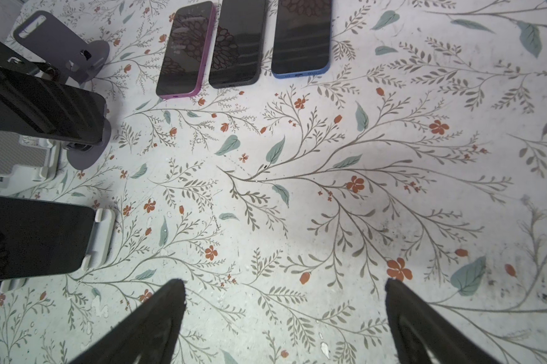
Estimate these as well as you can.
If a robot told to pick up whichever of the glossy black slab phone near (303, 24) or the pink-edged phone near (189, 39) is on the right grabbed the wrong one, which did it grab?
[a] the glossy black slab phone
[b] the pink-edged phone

[b] the pink-edged phone

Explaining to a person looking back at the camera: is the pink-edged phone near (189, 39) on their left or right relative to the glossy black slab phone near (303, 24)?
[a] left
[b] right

[b] right

